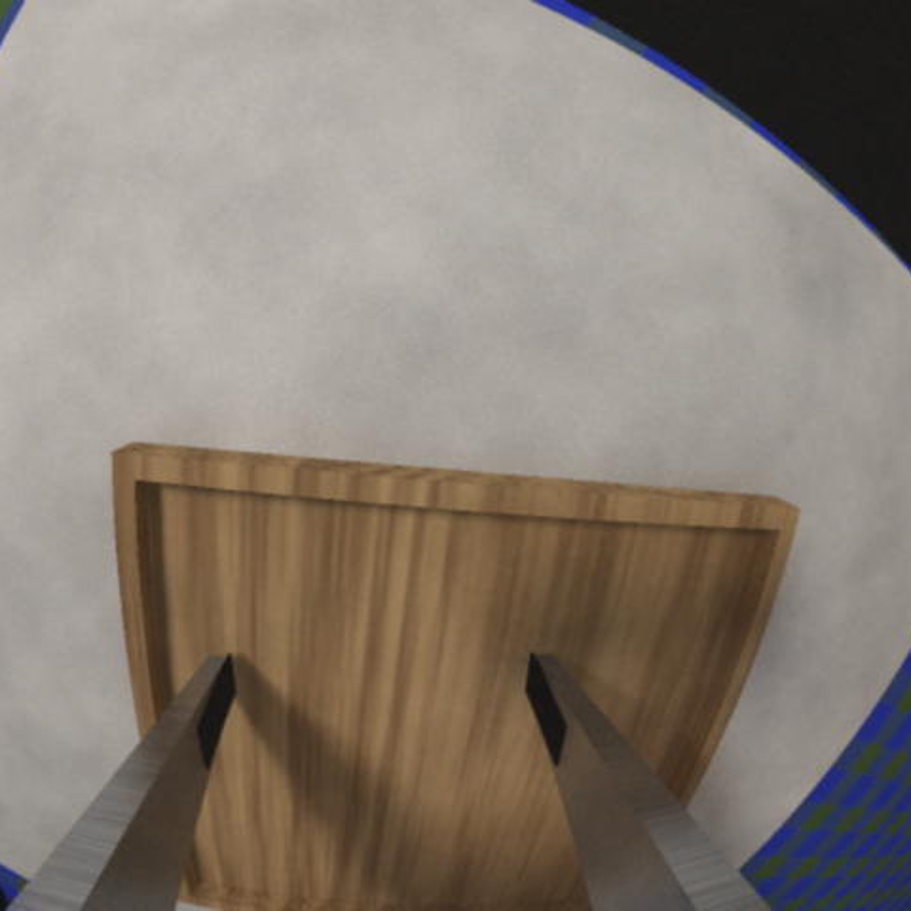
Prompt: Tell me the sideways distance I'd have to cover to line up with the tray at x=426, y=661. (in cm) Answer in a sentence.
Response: The arm's lateral step to align the jaws with the tray at x=426, y=661 is 1.2 cm right.

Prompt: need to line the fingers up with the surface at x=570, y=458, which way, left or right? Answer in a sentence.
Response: The lateral correction needed for the surface at x=570, y=458 is to the right.

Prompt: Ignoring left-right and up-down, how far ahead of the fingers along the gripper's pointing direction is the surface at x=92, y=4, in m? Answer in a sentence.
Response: Along the tool axis, the surface at x=92, y=4 sits beyond the tool tip by 0.008 m.

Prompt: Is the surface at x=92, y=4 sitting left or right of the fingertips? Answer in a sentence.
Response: To line up with the surface at x=92, y=4, the gripper must shift left.

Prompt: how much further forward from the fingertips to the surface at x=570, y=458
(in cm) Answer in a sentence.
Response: Along the gripper's pointing direction, the surface at x=570, y=458 lies ahead of the fingertips by 0.5 cm.

